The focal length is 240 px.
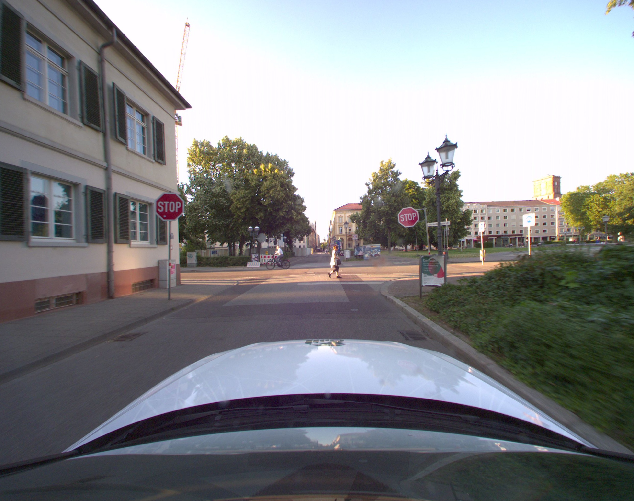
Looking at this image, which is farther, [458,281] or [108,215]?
[108,215]

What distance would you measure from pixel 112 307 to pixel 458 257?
26.8 metres

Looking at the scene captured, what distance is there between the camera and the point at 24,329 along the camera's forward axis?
4.59 m

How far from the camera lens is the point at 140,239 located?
9.20 m

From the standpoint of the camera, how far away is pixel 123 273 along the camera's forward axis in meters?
7.90

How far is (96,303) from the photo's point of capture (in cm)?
671

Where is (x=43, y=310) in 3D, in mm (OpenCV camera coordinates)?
(-6802, 1482, 5812)

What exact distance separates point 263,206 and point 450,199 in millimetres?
21095

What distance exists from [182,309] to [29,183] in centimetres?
440

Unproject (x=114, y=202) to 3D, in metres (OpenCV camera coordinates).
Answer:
(-6.68, -1.48, 7.67)

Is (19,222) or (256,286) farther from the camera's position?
(256,286)

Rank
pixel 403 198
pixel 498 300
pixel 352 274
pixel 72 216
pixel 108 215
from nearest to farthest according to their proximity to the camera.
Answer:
pixel 498 300, pixel 72 216, pixel 108 215, pixel 352 274, pixel 403 198

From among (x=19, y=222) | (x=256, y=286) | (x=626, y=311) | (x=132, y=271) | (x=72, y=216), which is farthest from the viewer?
(x=256, y=286)

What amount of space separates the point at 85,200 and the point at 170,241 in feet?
12.6

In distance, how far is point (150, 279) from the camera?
932 centimetres

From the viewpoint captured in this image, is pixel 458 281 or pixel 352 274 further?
pixel 352 274

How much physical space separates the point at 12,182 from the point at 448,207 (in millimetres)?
28590

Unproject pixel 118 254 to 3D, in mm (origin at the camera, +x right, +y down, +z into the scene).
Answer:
(-6630, 172, 7734)

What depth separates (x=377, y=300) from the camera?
695 centimetres

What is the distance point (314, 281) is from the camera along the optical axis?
35.6 ft

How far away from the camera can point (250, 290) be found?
9.27 m

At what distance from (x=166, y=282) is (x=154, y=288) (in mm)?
419

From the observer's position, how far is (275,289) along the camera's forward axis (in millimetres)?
9359
